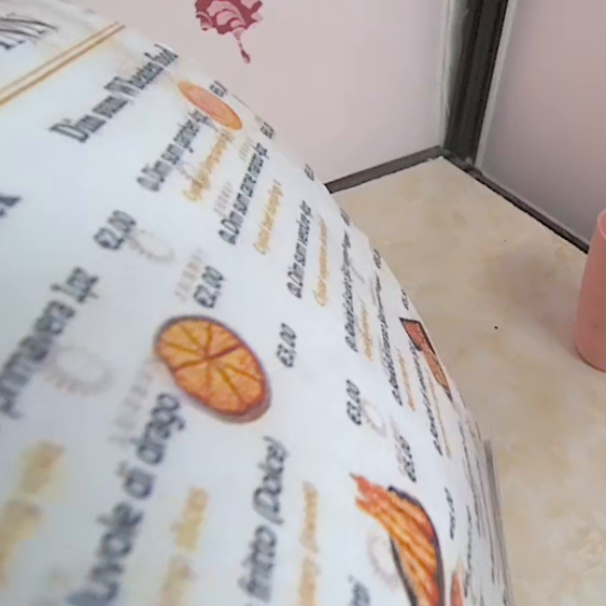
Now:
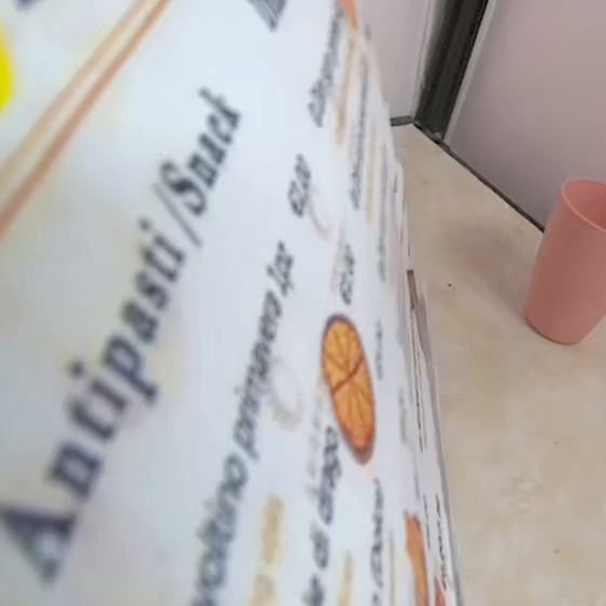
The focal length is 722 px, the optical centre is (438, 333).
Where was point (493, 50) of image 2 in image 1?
[514, 69]
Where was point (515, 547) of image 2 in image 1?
[588, 604]
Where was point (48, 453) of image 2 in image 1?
moved
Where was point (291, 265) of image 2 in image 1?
moved
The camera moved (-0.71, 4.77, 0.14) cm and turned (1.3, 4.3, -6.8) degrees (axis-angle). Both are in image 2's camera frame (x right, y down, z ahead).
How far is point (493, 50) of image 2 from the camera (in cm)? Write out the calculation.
Same point in image 1: (514, 69)
Lens distortion: small, but non-square pixels can throw off triangulation
Depth by eye ≈ 77.7 cm
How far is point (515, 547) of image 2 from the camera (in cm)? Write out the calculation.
Same point in image 1: (588, 604)
Lens distortion: small, but non-square pixels can throw off triangulation
Depth by eye ≈ 41.6 cm
